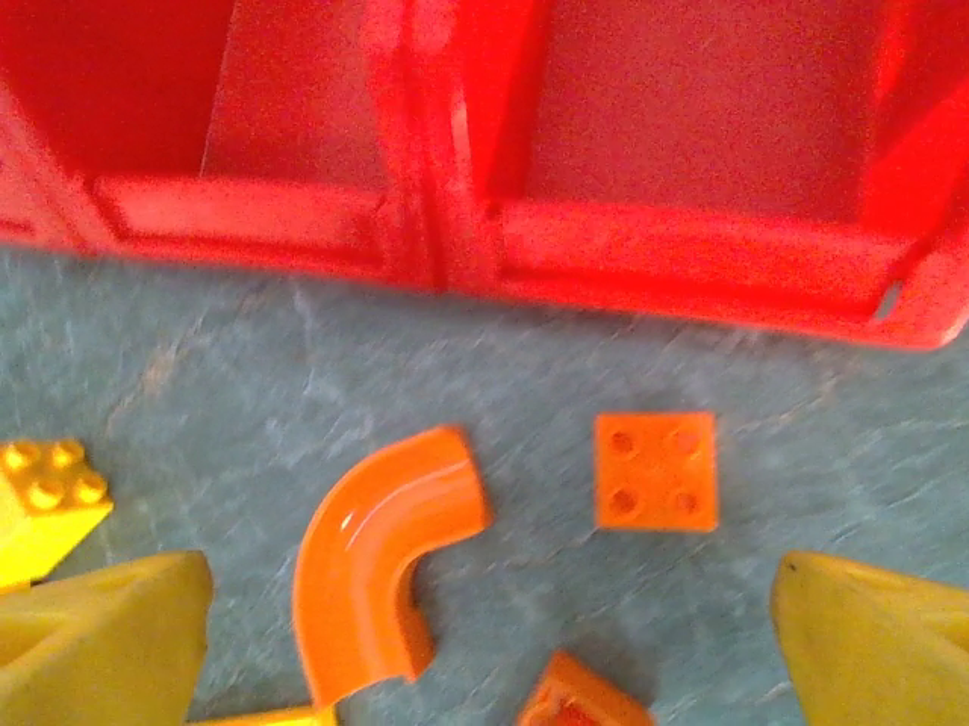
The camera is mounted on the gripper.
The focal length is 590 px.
| Euclidean distance the small orange square at (654, 471) to the red containers at (454, 227) | 3in |
| viewer distance to the small orange square | 6in |
| viewer distance to the red containers | 6in |
